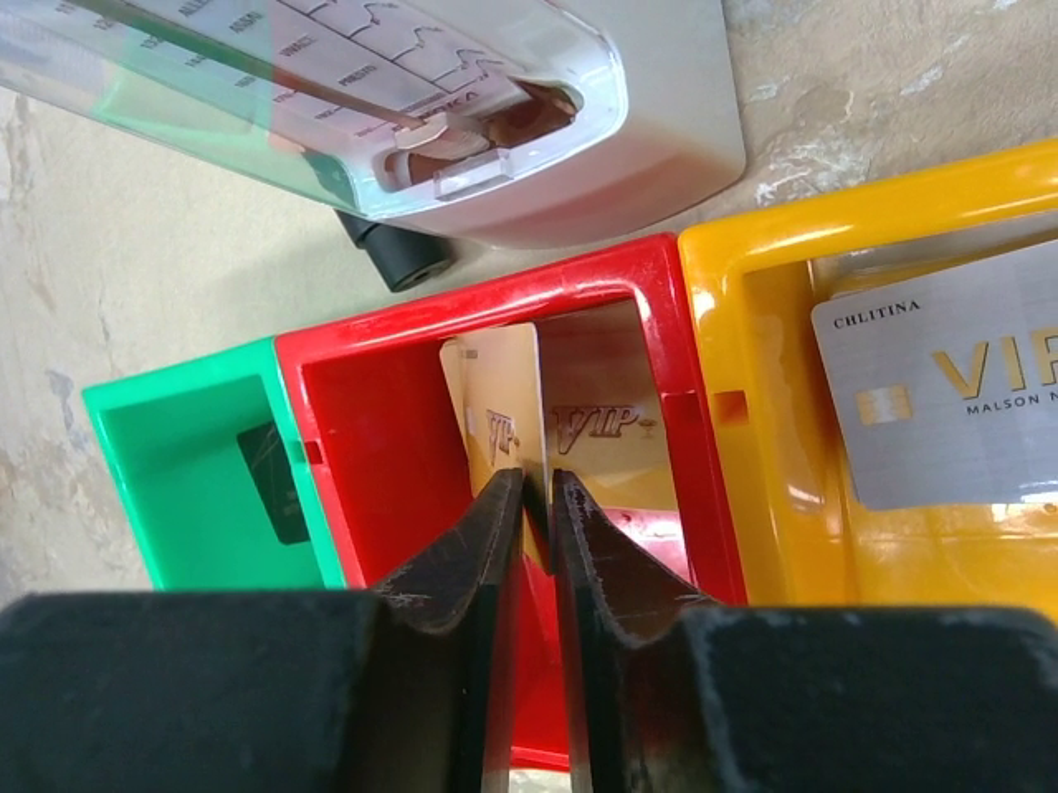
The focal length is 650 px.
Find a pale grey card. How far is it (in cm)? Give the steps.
Pixel: (943, 397)
Edges: (934, 271), (944, 504)
Apparent span = sqrt((944 - 934)**2 + (504 - 271)**2) = 233 px
Real span ~ 5.4 cm
Depth = focal length * real span / apparent span = 650 * 5.4 / 233 = 15.1 cm
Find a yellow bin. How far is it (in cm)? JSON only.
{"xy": [777, 248], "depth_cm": 11.3}
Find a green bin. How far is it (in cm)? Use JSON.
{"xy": [182, 479], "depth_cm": 26.4}
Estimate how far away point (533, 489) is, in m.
0.141
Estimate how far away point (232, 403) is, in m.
0.258
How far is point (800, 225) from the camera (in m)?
0.110
